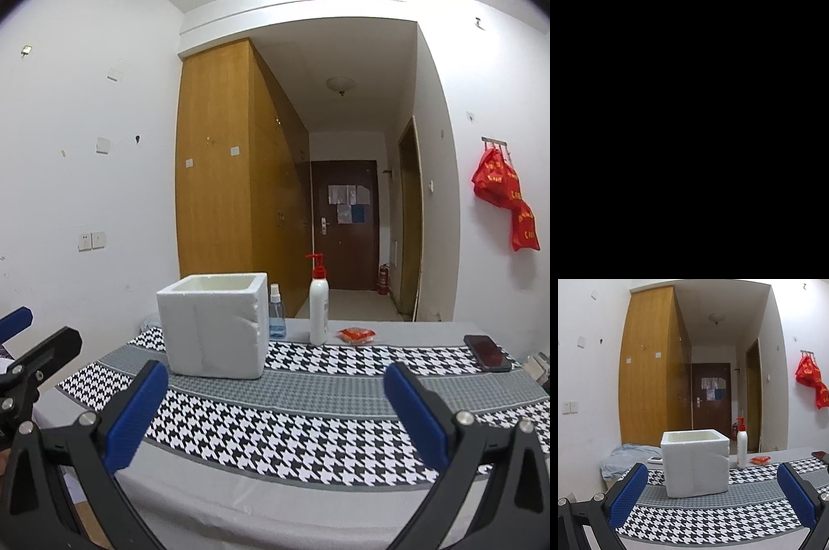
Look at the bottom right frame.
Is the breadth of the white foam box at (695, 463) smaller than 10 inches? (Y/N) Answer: Y.
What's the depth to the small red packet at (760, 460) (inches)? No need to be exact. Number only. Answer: 24
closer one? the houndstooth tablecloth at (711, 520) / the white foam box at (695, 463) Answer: houndstooth tablecloth
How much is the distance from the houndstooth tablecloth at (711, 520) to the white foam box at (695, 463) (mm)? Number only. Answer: 152
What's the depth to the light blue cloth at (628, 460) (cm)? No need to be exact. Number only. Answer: 125
